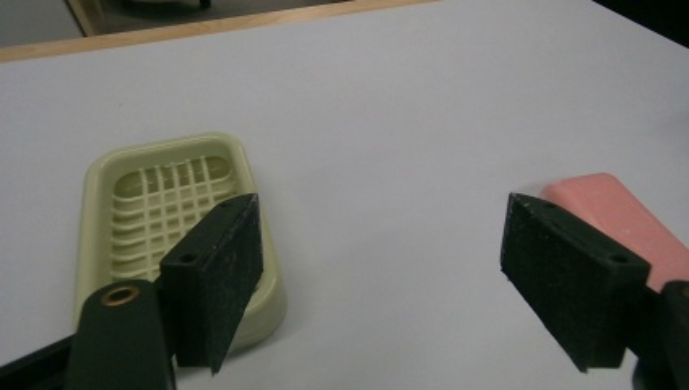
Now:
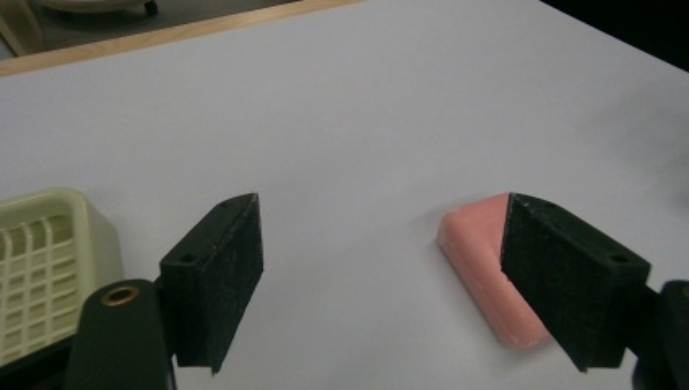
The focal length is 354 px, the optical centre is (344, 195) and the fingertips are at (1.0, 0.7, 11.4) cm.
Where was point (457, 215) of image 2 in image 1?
[558, 186]
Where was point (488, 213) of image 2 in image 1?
[587, 187]
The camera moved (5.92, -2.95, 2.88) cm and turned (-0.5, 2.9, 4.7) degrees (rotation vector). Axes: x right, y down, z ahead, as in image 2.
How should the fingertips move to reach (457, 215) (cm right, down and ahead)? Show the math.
In image 1: (558, 186)
Lens distortion: small
With the camera's turn undone = (558, 186) rotated by (0.5, -2.9, -4.7) degrees = (533, 167)
Parallax in x = 533 - 457 = 76 px
Pixels from centre = 533 - 344 = 189 px
Depth = (focal length × move right - pixels from centre × move ahead) / parallax = (354 × 5.92 - 189 × 2.88) / 76 = (2095.68 - 544.32) / 76 = 1551.36 / 76 = 20.4 cm
Right of the camera = (x - centre x) × depth / focal length = (457 - 344) × 20.4 / 354 = 6.5 cm
Down from the camera = (y - centre y) × depth / focal length = (215 - 195) × 20.4 / 354 = 1.2 cm
From the fingertips = (right, down, depth) - fingertips = (6.5, 1.2, 20.4) - (1.0, 0.7, 11.4) = (5.5, 0.5, 9.0) cm
Would the fingertips close on that exact spot? no
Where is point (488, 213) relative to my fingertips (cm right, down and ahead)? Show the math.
In image 1: (587, 187)
Lens distortion: small
With the camera's turn undone = (587, 187) rotated by (0.5, -2.9, -4.7) degrees = (560, 166)
Parallax in x = 560 - 488 = 72 px
Pixels from centre = 560 - 344 = 216 px
Depth = (focal length × move right - pixels from centre × move ahead) / parallax = (354 × 5.92 - 216 × 2.88) / 72 = (2095.68 - 622.08) / 72 = 1473.6 / 72 = 20.5 cm
Right of the camera = (x - centre x) × depth / focal length = (488 - 344) × 20.5 / 354 = 8.3 cm
Down from the camera = (y - centre y) × depth / focal length = (213 - 195) × 20.5 / 354 = 1.0 cm
From the fingertips = (right, down, depth) - fingertips = (8.3, 1.0, 20.5) - (1.0, 0.7, 11.4) = (7.3, 0.3, 9.1) cm
Would the fingertips close on that exact spot? no
